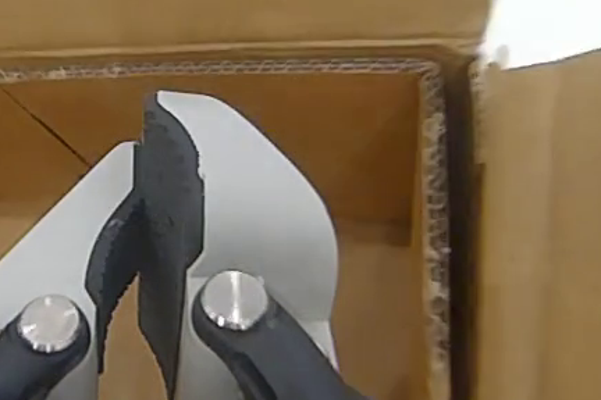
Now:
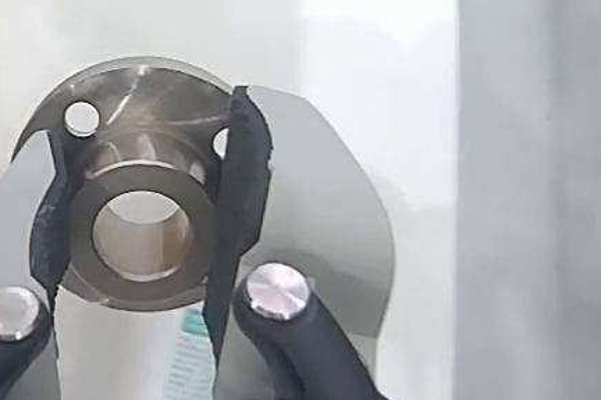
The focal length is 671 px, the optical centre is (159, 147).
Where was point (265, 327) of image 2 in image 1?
on the gripper
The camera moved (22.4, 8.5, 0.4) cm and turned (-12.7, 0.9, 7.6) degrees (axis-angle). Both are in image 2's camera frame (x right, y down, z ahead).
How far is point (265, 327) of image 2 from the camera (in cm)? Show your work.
In image 1: it moves with the camera, so can't triangulate
Depth ≈ 8.4 cm
